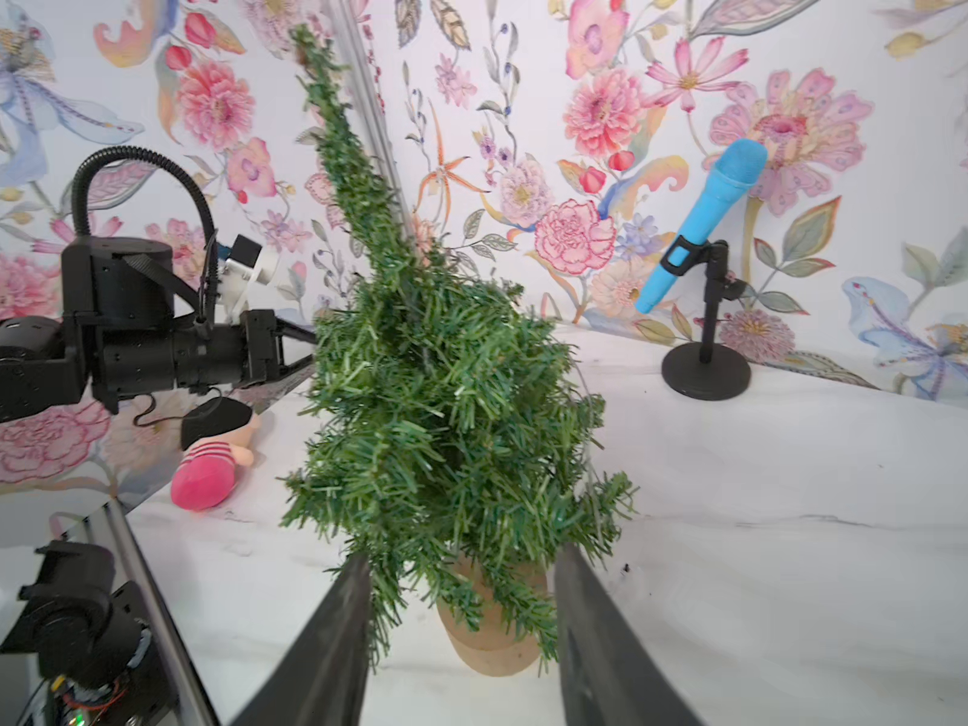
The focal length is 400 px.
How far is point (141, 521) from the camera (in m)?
0.637
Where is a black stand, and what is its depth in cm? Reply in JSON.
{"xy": [706, 371], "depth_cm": 57.3}
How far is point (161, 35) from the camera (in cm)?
62.0
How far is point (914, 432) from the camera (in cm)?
44.7
